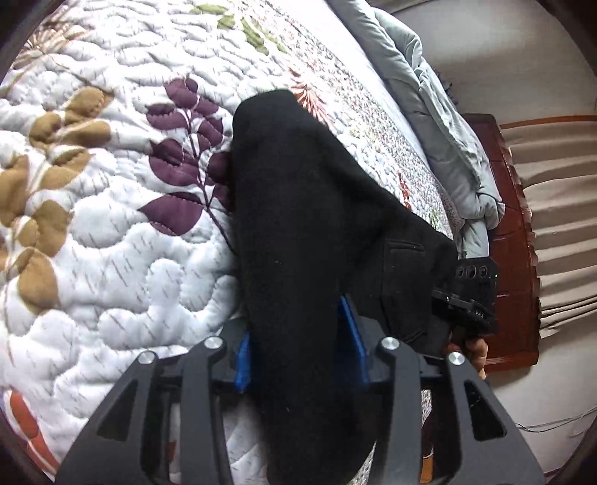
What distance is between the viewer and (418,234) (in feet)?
0.719

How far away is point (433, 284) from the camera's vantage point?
23.1 centimetres

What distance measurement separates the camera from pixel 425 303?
0.206 meters

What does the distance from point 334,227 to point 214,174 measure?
0.068 m

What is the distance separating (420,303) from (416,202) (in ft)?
1.080

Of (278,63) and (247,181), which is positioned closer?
(247,181)

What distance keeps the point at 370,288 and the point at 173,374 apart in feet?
0.419

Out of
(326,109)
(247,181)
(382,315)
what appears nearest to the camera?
(247,181)

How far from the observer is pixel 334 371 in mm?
98

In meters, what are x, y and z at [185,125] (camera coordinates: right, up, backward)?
(-0.060, 0.062, -0.097)

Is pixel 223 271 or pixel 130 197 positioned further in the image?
pixel 223 271

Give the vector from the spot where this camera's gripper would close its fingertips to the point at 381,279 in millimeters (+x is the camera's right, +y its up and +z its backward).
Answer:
(61, 9, -33)

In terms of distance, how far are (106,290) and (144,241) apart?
26mm

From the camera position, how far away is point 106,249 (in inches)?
2.52

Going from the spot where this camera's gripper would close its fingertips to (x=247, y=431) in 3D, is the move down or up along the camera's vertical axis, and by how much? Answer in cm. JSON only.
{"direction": "down", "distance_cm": 6.8}

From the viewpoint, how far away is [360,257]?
14.8cm

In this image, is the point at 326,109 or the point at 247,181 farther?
the point at 326,109

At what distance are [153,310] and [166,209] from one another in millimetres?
43

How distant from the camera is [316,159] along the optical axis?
111mm

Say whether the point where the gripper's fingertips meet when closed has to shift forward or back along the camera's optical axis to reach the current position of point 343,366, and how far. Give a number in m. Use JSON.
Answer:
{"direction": "back", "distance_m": 0.029}

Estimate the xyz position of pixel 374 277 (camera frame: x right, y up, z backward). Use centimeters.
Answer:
(5.2, -2.3, -15.4)

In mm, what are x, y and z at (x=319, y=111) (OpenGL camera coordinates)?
(21, 142, -214)

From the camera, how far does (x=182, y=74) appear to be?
9.4cm

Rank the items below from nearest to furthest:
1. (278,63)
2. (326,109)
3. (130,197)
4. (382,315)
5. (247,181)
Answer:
(130,197), (247,181), (382,315), (278,63), (326,109)

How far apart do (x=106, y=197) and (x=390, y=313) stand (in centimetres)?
18.7

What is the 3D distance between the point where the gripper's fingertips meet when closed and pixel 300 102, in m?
0.181

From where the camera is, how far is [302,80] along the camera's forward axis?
0.205 meters
